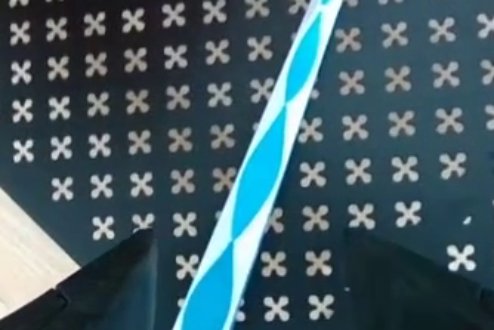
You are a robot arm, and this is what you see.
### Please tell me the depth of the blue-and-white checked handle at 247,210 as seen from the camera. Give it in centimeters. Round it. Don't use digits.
Twelve centimetres.

